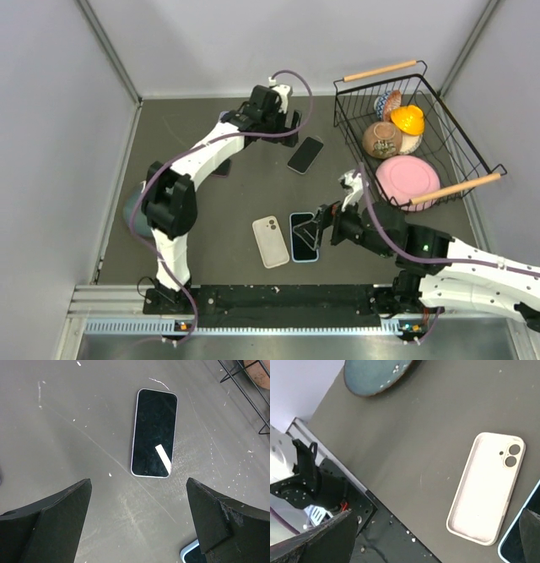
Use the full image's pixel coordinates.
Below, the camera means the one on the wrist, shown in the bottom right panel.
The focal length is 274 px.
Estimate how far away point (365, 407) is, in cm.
57.0
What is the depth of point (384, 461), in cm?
49.8
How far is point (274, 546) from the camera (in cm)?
9.5
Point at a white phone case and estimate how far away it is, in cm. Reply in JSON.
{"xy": [487, 487], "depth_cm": 38.1}
